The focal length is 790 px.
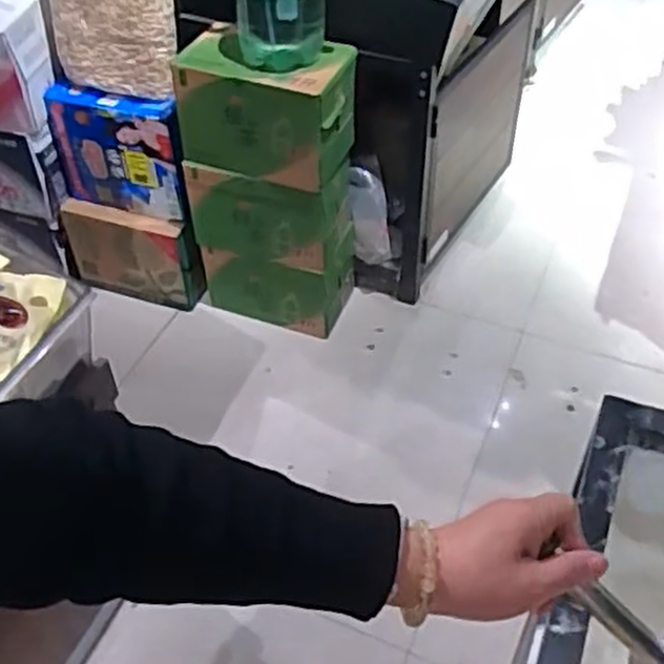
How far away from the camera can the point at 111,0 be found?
5.121 feet

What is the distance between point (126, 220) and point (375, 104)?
2.100 feet

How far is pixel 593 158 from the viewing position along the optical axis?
7.494 feet

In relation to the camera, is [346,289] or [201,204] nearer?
[201,204]

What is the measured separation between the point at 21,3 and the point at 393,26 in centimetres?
84.0

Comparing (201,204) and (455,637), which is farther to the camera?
(201,204)

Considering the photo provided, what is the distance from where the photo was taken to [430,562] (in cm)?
48.2

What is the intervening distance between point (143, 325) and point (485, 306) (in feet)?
2.77

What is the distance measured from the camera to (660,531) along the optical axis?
2.604 ft

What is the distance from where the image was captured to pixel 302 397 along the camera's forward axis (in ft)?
5.99

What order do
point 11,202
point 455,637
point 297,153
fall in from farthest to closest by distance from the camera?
1. point 11,202
2. point 297,153
3. point 455,637

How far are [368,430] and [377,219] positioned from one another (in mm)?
481

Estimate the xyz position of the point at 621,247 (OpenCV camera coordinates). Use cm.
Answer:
(74.8, -22.2, 203.2)

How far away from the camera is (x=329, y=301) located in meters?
1.78

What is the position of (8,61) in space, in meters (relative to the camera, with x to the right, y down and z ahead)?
(-0.672, -0.564, 1.618)

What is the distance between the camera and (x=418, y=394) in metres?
1.77

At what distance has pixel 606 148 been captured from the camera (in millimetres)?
2337

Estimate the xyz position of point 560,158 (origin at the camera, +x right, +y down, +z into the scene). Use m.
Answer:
(0.665, -0.509, 2.272)

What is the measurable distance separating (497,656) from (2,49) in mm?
1483

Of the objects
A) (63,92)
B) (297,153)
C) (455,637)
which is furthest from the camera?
(63,92)

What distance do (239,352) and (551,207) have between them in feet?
3.03

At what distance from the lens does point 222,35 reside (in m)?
1.56

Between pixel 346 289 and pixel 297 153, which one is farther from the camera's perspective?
pixel 346 289
